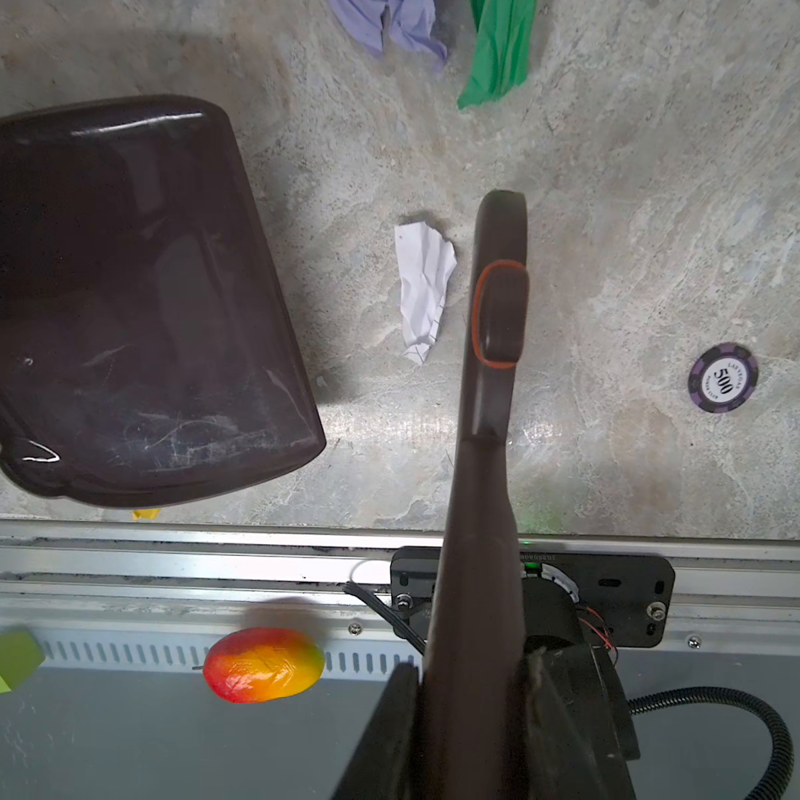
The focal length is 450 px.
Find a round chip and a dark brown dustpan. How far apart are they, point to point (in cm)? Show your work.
Round chip: at (726, 371), depth ≈ 26.9 cm
Dark brown dustpan: at (63, 237), depth ≈ 19.0 cm
Offset in the image plane ≈ 33.2 cm
Depth offset = 26.9 − 19.0 = 7.9 cm
Total distance = √(offset in the image plane² + depth offset²) = √(33.2² + 7.9²) = 34.1 cm
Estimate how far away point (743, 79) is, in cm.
22.2
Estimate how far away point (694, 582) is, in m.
0.303
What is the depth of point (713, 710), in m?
0.173
